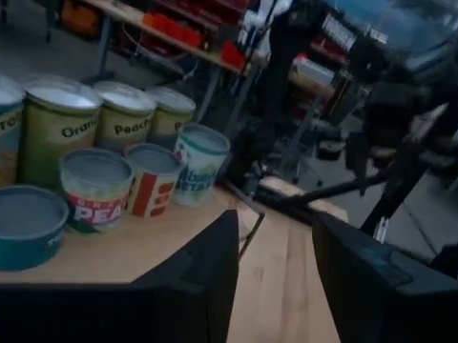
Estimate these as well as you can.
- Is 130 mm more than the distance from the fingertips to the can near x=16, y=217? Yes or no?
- No
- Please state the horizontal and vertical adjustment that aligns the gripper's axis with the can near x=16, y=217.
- 188 mm left, then 54 mm down
